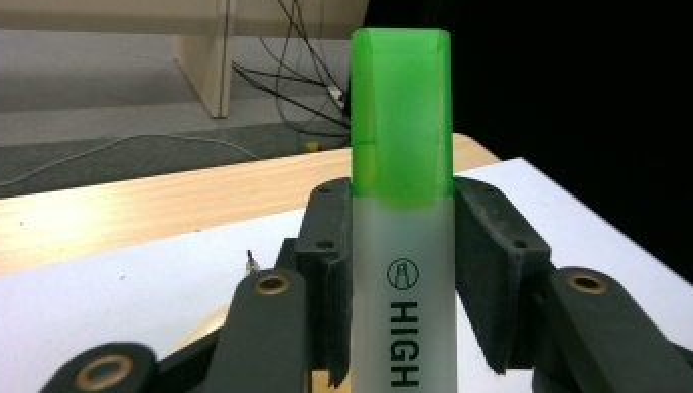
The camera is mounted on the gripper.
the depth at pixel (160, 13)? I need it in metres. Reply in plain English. 1.39 m, roughly.
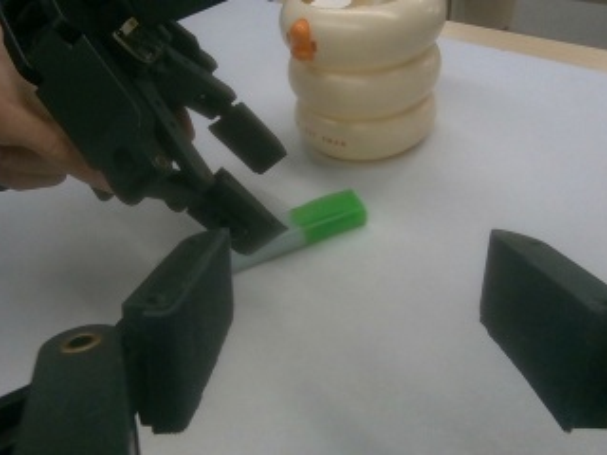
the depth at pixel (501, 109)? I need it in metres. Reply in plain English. 0.32 m, roughly.
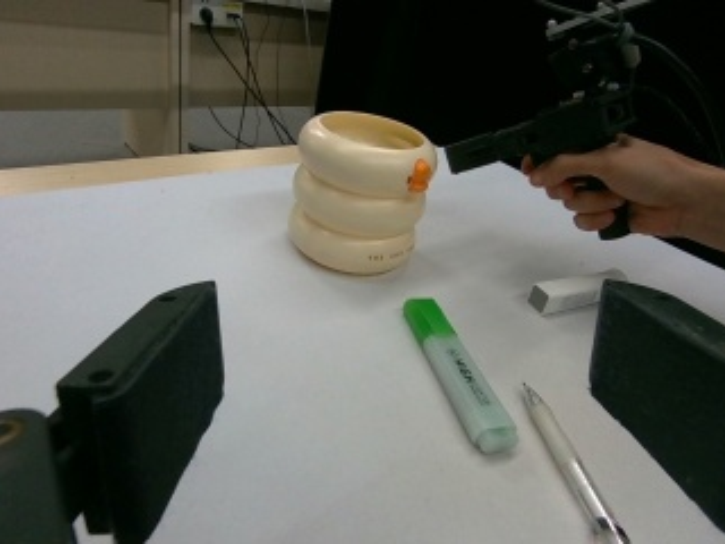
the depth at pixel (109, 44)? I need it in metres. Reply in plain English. 1.46 m, roughly.
